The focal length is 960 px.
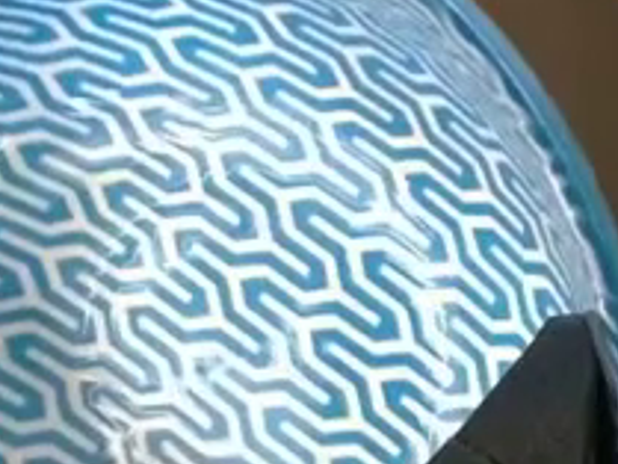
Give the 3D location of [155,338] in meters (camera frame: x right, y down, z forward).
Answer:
(-0.019, 0.014, 0.135)

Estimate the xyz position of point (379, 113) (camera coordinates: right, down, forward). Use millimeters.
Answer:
(9, -14, 118)

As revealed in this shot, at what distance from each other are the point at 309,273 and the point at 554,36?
9.6 cm

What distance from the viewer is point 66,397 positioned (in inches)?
5.36

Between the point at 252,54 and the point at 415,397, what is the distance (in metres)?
0.047

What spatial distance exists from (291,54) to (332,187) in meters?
0.017

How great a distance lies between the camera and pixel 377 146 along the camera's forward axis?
0.120 metres

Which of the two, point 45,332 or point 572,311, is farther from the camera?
point 45,332

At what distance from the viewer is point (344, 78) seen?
11.8 cm

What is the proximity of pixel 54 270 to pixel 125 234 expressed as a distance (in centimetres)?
1.0

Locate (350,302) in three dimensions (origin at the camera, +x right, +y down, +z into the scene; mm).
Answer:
(6, 9, 126)

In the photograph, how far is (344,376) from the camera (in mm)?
127

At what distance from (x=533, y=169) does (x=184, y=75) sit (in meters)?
0.047

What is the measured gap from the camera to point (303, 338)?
0.424 feet

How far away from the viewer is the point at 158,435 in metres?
0.134

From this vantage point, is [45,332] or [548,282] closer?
[548,282]

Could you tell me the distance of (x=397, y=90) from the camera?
0.116 m

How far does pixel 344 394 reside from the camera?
0.418 feet

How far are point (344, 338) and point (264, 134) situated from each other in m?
0.028

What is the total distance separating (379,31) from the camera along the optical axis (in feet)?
0.371
